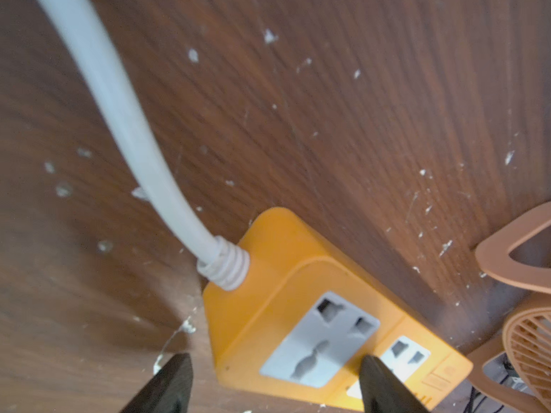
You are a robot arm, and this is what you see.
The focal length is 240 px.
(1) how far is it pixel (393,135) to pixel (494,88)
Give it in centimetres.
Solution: Close to 5.1 centimeters.
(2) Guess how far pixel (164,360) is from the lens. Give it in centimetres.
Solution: About 9.3 centimeters from the camera.
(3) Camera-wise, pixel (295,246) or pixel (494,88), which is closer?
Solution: Closer: pixel (295,246)
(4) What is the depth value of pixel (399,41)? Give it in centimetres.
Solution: The depth is 7.9 centimeters.
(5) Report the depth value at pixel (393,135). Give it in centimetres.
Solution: Around 9.2 centimeters.
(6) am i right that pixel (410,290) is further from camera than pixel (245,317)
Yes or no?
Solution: Yes
